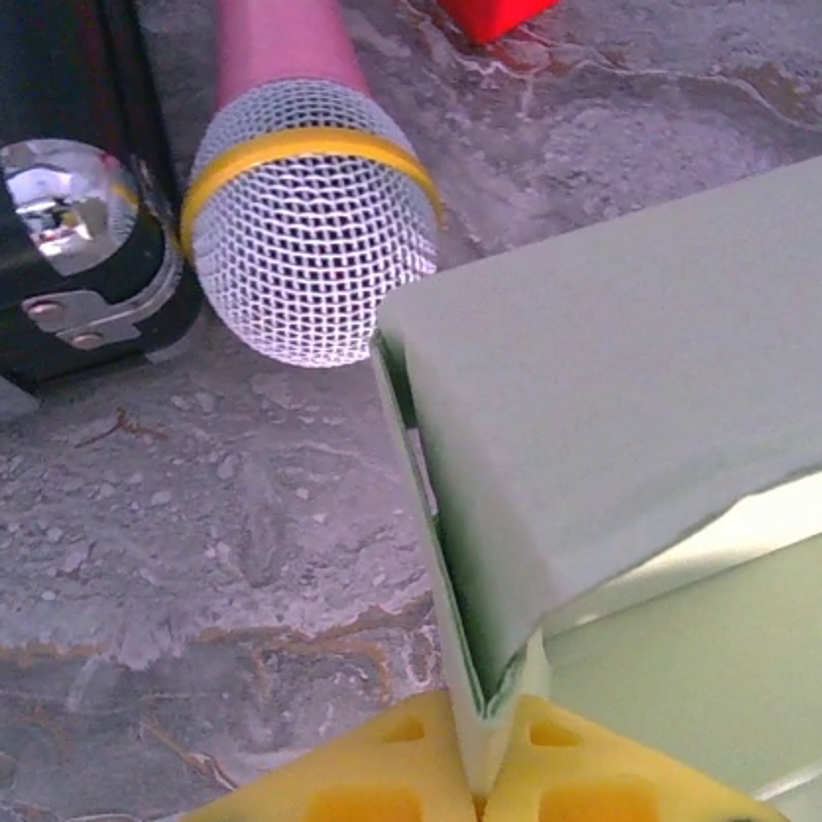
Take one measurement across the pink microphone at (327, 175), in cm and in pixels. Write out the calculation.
Physical span ~ 4.5 cm
Opposite edges: (196, 161), (432, 187)
Span in the image = sqrt((432 - 196)**2 + (187 - 161)**2) = 237 px
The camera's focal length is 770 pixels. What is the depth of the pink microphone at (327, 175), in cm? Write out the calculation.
Depth = focal length * physical span / span in the image = 770 * 4.5 / 237 = 14.6 cm
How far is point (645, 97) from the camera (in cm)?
19.9
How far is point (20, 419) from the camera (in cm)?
17.7
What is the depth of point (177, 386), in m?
0.179
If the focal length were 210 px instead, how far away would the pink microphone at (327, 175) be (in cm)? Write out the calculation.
Depth = focal length * physical span / span in the image = 210 * 4.5 / 237 = 4.0 cm
